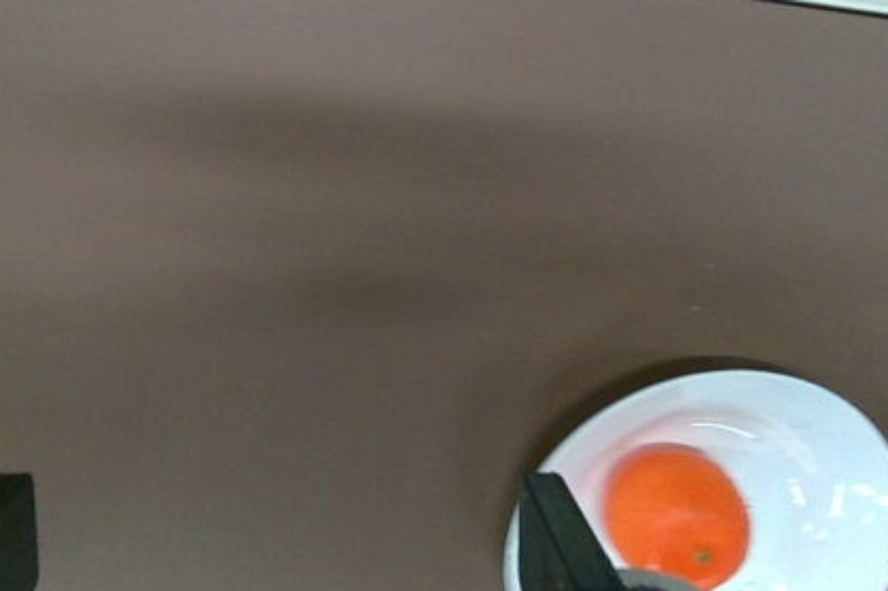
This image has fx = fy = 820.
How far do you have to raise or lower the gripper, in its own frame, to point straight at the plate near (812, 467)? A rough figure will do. 0.12 metres down
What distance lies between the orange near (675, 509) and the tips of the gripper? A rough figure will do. 0.35 metres
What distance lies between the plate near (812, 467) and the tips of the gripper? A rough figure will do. 0.42 metres
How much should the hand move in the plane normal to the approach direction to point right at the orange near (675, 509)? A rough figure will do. 0.19 metres right, 0.14 metres down
